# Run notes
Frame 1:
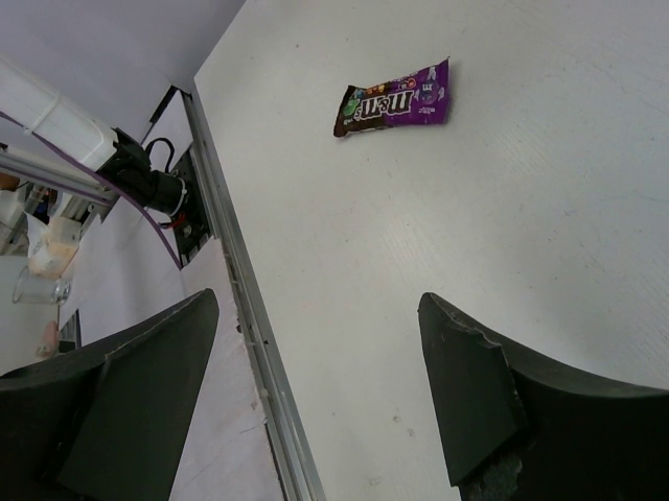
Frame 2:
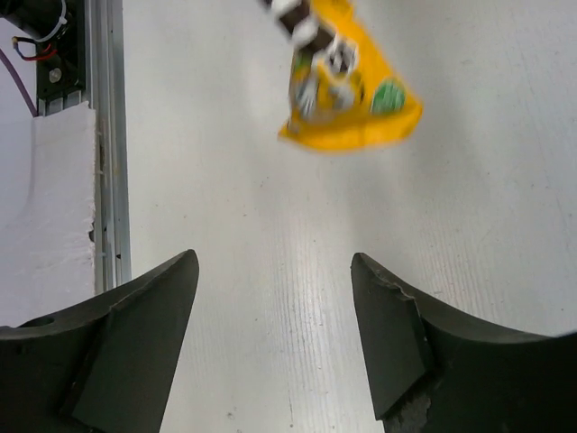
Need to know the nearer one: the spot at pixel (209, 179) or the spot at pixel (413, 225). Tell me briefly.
The spot at pixel (413, 225), I think.
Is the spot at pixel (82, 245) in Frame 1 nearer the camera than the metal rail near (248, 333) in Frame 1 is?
No.
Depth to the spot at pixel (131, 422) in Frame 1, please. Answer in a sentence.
The camera is 8.6 centimeters from the spot at pixel (131, 422) in Frame 1.
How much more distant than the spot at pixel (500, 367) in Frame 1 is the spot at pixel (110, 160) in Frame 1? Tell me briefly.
Approximately 48.1 centimeters.
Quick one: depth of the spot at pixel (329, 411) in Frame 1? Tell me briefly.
About 38.0 centimeters.
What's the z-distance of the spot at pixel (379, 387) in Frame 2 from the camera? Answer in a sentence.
That's 10.7 centimeters.
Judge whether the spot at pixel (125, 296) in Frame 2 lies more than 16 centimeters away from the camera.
No.
